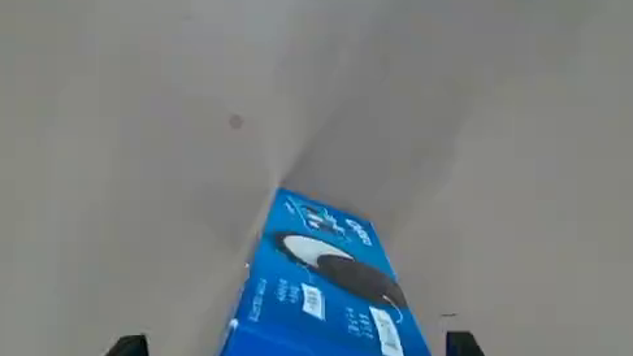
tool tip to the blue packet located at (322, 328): 2.0 cm.
